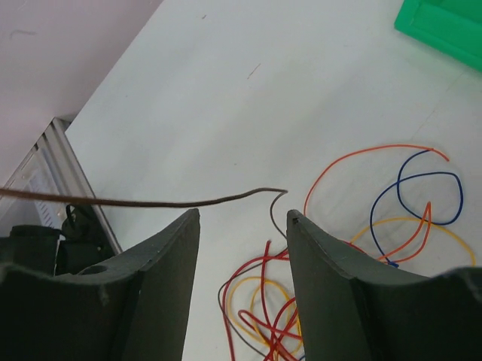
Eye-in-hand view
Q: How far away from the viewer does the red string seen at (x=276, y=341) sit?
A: 29.8 cm
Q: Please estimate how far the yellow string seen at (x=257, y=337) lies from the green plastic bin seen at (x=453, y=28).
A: 34.7 cm
